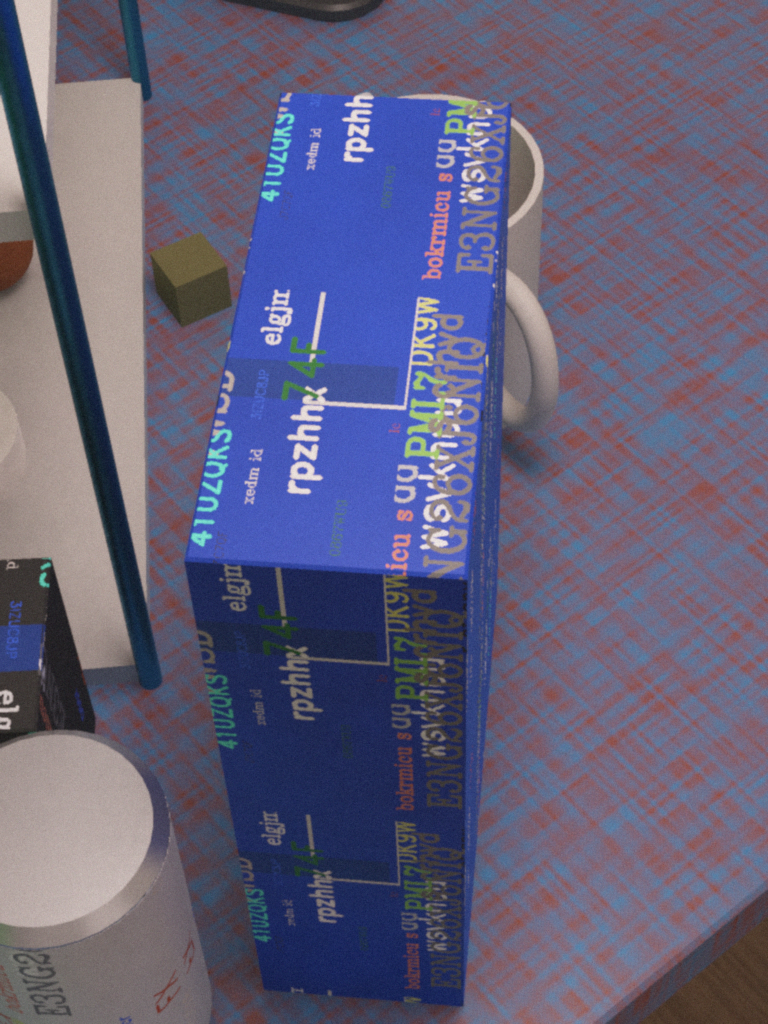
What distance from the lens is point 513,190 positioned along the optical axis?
2.384 ft

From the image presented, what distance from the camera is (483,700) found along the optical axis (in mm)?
617

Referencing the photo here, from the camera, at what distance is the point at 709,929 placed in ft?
2.045

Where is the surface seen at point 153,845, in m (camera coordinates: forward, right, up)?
(0.512, -0.061, -0.089)

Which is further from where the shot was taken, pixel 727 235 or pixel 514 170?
pixel 727 235

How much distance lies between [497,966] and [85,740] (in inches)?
6.63

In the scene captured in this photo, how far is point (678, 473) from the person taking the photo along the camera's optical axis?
2.427ft

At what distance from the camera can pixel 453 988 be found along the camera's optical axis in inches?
23.54

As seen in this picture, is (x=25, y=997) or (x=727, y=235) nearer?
(x=25, y=997)

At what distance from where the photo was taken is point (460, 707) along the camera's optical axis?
469 millimetres

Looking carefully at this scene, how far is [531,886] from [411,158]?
0.253m

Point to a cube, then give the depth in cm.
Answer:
(191, 279), 77.9 cm

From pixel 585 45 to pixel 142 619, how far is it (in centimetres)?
39.6

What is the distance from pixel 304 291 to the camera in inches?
18.99

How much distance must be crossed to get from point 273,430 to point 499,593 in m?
0.267

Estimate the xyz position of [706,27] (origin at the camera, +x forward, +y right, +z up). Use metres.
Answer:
(0.905, 0.152, 0.228)

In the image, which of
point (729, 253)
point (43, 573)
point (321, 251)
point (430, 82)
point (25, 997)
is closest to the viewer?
point (321, 251)

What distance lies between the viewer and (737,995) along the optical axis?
1.590m
